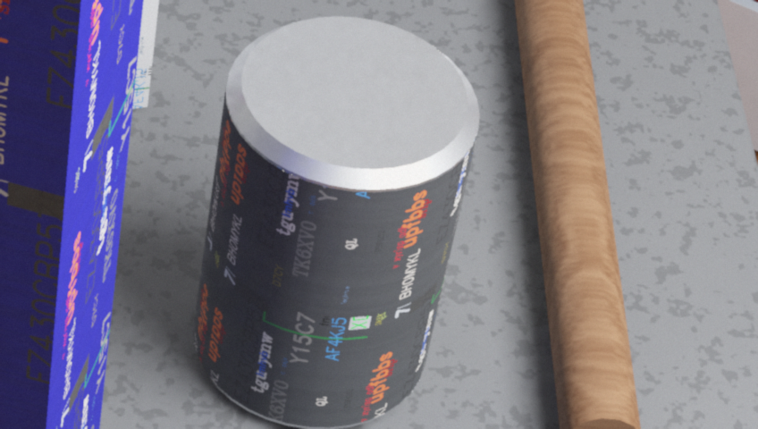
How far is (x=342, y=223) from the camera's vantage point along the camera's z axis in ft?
2.428

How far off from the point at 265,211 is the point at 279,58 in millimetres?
46

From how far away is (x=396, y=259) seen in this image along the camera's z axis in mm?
756

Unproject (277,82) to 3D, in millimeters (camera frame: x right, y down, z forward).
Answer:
(-29, -38, 752)

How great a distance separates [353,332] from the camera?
0.772m

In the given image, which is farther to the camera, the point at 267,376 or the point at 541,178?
the point at 541,178

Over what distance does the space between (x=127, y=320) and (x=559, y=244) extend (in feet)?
0.465

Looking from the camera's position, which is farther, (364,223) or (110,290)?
(364,223)

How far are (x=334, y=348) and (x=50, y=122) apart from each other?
0.727 feet

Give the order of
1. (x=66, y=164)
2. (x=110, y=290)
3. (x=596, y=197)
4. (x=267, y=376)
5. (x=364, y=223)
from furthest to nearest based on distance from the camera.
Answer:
(x=596, y=197)
(x=267, y=376)
(x=364, y=223)
(x=110, y=290)
(x=66, y=164)

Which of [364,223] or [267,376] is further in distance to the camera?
[267,376]

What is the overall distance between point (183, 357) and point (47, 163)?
0.248 meters

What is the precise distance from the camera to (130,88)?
630 millimetres

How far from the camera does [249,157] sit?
2.431ft

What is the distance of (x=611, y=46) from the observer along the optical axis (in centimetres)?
96.1

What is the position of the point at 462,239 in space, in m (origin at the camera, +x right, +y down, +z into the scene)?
(0.028, 0.009, 0.876)

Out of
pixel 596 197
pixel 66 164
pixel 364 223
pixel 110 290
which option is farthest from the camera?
pixel 596 197

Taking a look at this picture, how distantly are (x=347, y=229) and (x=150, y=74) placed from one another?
0.171 metres

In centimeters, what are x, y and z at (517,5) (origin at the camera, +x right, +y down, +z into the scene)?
(5.0, -7.5, 94.7)

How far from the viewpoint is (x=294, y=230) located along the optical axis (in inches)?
29.35

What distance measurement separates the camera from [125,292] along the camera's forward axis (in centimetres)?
83.7

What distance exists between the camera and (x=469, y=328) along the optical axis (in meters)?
0.847

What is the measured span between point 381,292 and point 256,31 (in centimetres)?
20.1
